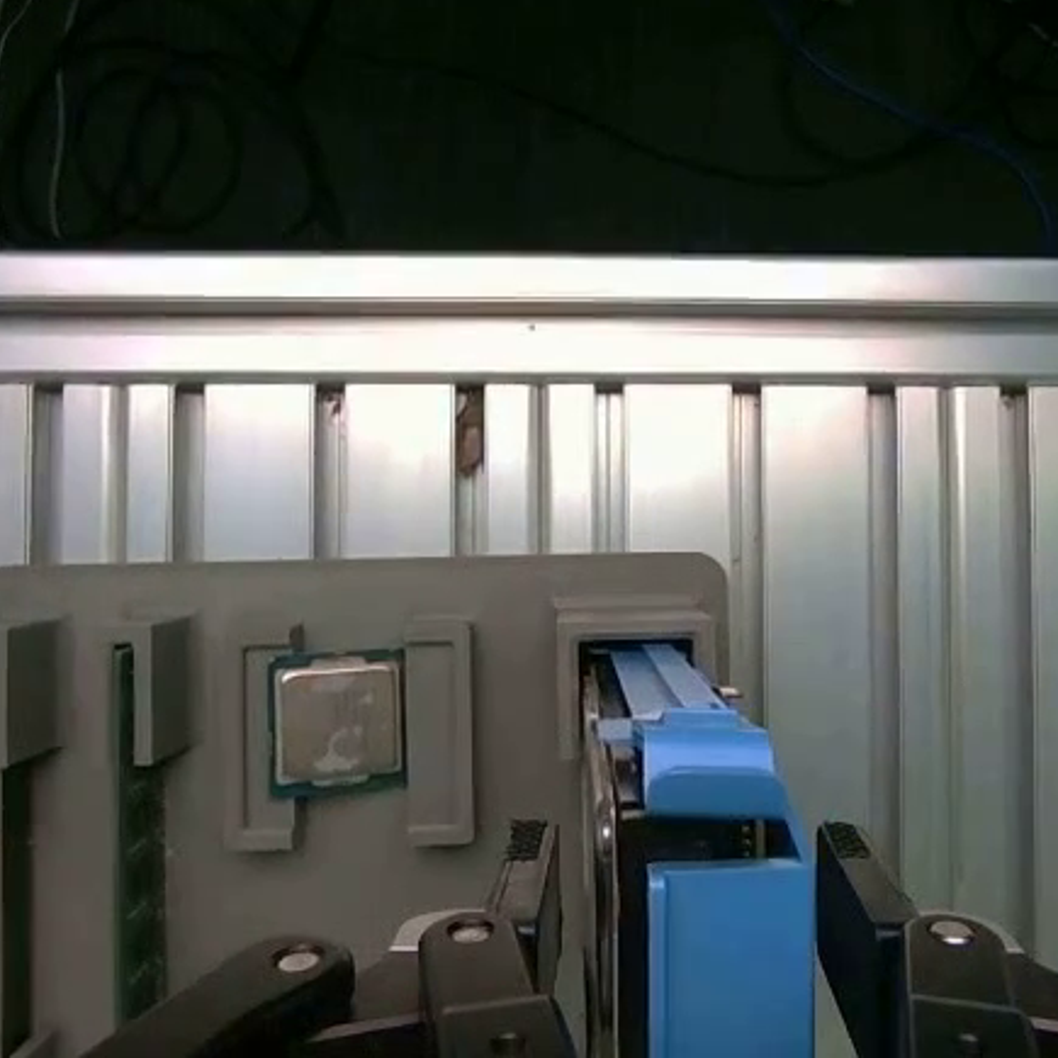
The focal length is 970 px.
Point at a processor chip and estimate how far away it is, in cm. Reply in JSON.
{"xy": [336, 723], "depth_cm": 25.4}
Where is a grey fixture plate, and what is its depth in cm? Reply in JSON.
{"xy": [341, 594], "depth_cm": 26.4}
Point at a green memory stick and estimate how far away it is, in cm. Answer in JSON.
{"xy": [142, 837], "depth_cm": 24.7}
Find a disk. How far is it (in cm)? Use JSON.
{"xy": [706, 913], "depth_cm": 11.5}
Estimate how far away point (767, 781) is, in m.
0.116
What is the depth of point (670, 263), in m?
0.278
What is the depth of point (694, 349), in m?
0.280
